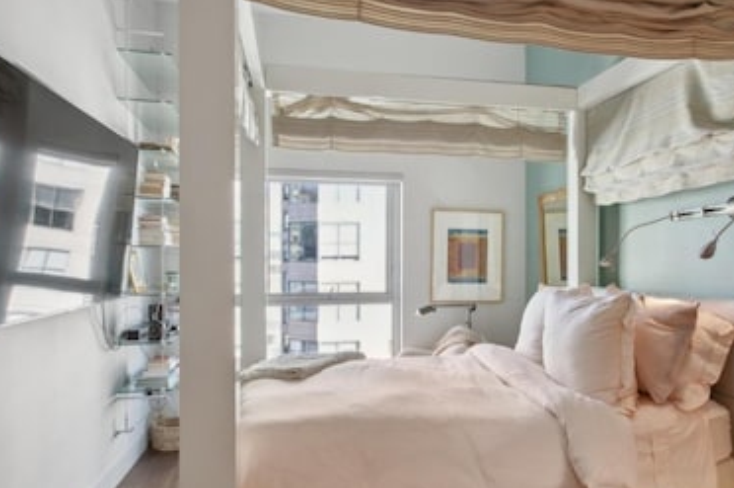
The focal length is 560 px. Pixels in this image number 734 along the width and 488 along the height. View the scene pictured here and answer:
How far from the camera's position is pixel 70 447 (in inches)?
110

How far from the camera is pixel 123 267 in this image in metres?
3.18

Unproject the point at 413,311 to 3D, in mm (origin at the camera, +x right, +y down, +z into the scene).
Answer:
(412, 565, 4605)

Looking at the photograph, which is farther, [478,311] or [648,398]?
[478,311]

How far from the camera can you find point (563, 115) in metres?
3.67

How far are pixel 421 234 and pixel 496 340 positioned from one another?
1.12 meters

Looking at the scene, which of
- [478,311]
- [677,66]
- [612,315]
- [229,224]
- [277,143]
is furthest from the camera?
[478,311]

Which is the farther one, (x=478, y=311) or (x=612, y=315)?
(x=478, y=311)

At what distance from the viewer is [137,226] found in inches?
143

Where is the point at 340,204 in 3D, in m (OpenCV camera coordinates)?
(-0.19, -0.32, 4.75)

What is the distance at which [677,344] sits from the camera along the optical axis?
1.97 meters

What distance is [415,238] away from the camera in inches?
182

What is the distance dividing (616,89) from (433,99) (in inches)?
42.2

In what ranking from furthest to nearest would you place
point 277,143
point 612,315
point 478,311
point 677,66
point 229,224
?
point 478,311, point 277,143, point 677,66, point 612,315, point 229,224

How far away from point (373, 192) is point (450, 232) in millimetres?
728

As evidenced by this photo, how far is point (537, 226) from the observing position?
14.6 ft

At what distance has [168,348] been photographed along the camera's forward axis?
4.21 meters

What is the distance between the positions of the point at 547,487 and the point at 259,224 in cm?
311

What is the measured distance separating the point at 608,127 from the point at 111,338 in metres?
3.16

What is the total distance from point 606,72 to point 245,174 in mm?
2572

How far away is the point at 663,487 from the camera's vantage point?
1880 millimetres

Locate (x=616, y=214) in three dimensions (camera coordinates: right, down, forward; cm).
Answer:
(158, -19, 333)

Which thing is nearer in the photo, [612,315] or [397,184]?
[612,315]
